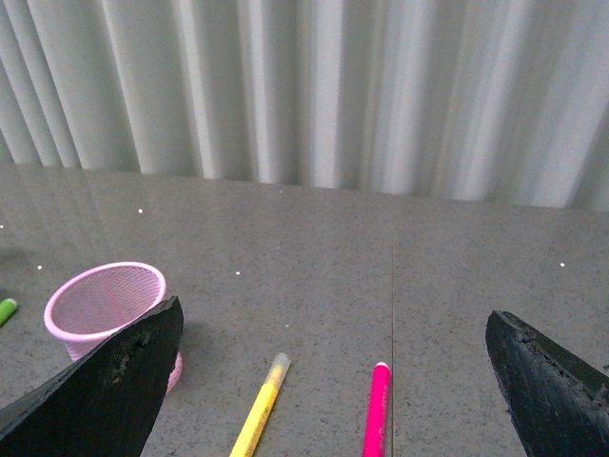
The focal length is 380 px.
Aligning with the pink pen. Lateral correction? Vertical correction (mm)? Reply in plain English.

Shift 62 mm right and 210 mm down.

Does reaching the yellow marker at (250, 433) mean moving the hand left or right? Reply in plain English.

Should be left.

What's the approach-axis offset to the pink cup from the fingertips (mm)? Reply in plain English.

The pink cup: 190 mm.

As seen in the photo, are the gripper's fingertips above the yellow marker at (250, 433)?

Yes.

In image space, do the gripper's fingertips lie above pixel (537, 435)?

Yes.

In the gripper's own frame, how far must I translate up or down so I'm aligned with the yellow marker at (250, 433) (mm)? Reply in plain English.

Move the gripper 211 mm down.

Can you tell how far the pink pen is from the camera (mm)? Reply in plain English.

It's roughly 341 mm from the lens.

